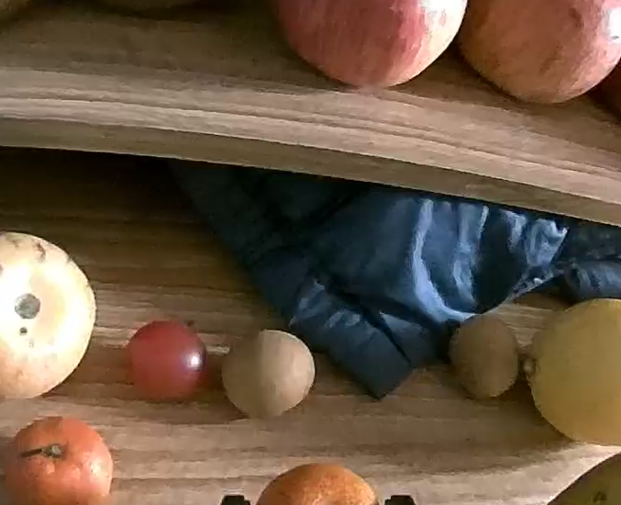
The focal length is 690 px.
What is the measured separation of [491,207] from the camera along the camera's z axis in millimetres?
232

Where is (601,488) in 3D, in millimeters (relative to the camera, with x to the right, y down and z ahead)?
(77, 61, 160)

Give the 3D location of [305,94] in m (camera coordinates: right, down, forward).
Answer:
(-0.002, -0.051, 0.215)

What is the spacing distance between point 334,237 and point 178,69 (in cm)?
7.5

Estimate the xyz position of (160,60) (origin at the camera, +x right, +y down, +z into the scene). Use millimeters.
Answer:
(-47, -62, 208)

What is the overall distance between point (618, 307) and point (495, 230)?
5.2cm

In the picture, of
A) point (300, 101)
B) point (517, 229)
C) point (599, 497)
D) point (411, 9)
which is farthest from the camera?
point (517, 229)

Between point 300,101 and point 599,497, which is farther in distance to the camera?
point 300,101

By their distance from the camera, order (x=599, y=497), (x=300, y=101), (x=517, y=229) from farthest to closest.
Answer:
(x=517, y=229), (x=300, y=101), (x=599, y=497)

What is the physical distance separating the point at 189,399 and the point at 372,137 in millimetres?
100

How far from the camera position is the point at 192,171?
0.758 ft

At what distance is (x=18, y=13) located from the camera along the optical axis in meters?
0.204

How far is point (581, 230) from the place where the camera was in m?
0.246

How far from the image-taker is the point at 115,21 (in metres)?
0.214

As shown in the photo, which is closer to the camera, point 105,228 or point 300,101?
point 300,101

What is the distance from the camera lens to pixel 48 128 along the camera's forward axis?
0.601ft

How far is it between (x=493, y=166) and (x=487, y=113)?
0.094ft

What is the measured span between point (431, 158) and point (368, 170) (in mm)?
21

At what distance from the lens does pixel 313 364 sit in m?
0.229

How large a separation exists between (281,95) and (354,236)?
5.2cm

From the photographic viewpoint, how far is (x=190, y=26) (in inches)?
8.75

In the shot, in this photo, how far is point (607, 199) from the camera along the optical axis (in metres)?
0.231
